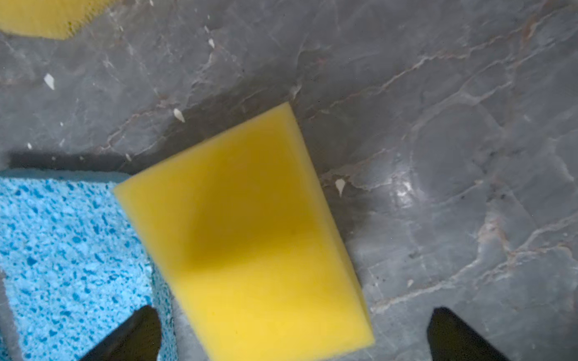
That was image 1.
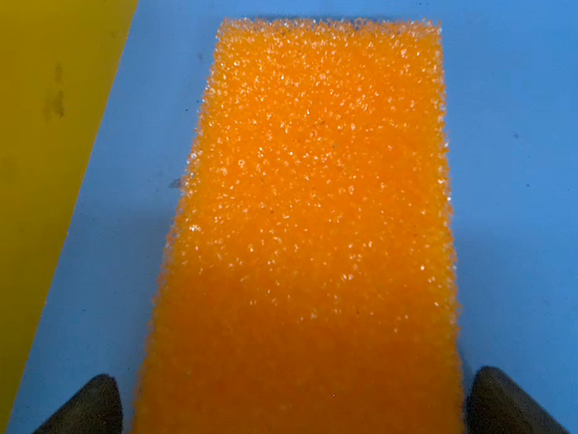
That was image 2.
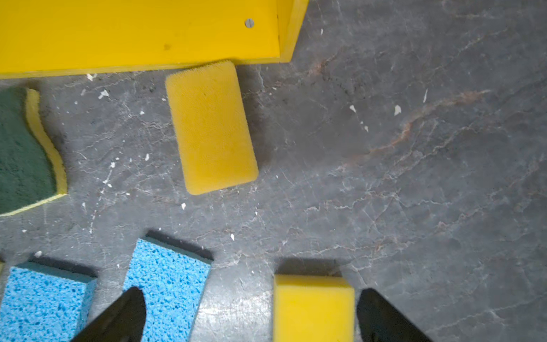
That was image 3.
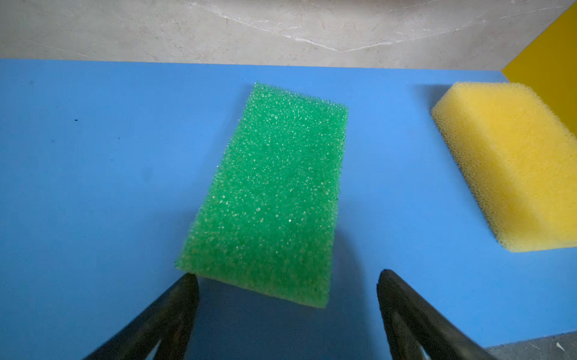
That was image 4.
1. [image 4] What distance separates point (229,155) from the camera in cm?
11.6 centimetres
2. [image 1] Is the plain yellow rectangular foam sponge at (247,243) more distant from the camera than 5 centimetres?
yes
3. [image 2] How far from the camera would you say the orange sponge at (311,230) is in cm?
10.2 centimetres
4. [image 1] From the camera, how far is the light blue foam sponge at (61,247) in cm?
13.7 centimetres
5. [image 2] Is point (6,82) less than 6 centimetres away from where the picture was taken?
no
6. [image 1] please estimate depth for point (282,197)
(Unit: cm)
10.2 centimetres
